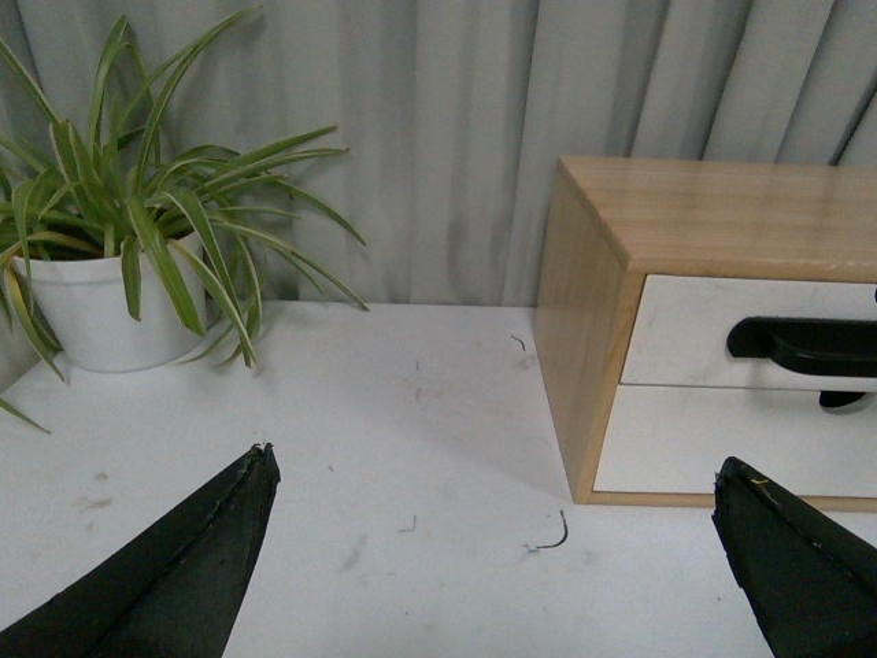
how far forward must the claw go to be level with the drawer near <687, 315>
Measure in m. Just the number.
0.220
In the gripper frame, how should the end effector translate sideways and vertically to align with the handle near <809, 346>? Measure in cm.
21.6 to the right; 10.0 down
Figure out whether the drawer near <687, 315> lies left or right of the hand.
right
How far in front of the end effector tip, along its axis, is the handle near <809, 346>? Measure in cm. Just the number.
20.4
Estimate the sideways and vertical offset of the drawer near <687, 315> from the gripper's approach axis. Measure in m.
0.145 to the right; 0.088 down
